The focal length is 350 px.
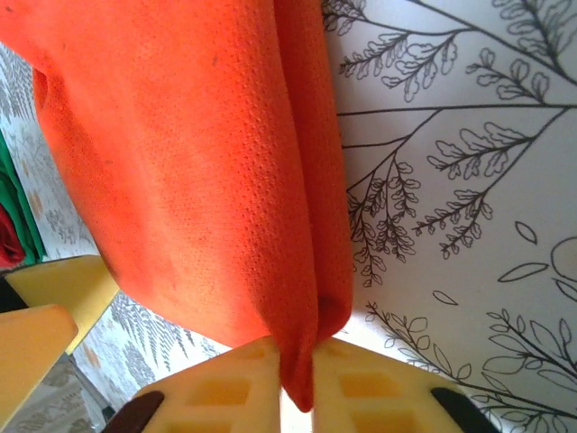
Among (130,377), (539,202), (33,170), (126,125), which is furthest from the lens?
(33,170)

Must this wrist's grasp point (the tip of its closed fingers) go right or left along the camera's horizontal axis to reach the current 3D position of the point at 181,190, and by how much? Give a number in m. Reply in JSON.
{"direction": "left", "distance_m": 0.036}

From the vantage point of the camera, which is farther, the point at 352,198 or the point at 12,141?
the point at 12,141

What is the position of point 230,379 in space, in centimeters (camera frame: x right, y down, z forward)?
(-1.2, 3.3, 7.1)

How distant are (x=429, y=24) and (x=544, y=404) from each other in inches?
3.14

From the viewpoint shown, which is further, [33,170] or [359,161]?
[33,170]

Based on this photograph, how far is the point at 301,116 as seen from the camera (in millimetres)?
82

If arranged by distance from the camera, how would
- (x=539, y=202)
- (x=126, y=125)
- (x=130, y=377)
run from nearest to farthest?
(x=539, y=202)
(x=126, y=125)
(x=130, y=377)

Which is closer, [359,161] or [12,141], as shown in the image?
[359,161]

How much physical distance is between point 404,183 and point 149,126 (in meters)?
0.084

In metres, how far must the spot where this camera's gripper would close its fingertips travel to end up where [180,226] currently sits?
0.056

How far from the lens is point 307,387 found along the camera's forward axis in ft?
0.282

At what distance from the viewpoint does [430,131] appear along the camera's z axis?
0.072 metres

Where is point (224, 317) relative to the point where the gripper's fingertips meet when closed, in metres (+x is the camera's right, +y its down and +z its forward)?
(-0.023, -0.002, 0.023)

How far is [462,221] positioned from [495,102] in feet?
0.078

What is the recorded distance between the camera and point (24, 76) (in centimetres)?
27.9

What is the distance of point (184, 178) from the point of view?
0.355 feet

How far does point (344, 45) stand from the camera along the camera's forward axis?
0.079m

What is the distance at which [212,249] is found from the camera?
0.347ft

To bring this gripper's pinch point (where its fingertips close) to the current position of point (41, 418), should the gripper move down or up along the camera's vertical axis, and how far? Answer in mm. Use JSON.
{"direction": "down", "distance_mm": 317}

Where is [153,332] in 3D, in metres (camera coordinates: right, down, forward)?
(-0.094, 0.079, 0.239)

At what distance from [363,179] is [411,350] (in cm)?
4.7

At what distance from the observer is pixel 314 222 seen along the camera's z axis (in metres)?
0.087

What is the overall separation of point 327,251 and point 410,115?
37mm

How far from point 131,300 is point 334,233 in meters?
0.216

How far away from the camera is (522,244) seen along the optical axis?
6.6 cm

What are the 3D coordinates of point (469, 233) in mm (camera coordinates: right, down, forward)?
(37, 4, 72)
